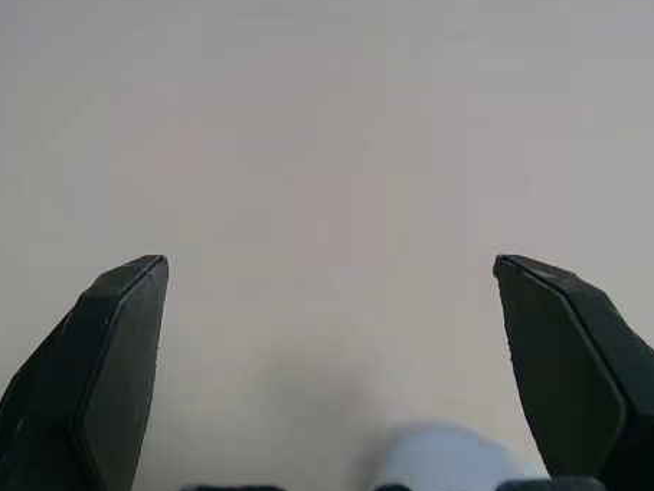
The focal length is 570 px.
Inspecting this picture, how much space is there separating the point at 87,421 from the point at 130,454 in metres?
0.022

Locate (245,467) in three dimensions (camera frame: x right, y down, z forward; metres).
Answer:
(-0.028, 0.076, 0.191)

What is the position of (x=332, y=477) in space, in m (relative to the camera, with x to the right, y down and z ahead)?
(0.001, 0.077, 0.189)

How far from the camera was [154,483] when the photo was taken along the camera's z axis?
0.188m

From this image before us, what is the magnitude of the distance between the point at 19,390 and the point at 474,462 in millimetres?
158

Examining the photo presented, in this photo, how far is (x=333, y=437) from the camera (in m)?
0.199

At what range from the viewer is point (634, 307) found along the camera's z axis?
24.4cm

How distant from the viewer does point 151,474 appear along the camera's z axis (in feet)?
0.621

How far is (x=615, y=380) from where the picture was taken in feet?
0.282

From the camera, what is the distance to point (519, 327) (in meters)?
0.119

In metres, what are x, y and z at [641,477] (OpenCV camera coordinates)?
(0.044, 0.033, 0.083)

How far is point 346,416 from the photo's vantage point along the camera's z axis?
0.205 metres

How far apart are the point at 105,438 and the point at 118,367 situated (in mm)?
13

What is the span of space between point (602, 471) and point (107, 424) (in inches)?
2.94

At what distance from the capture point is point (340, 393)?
211 millimetres

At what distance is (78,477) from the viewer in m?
0.079
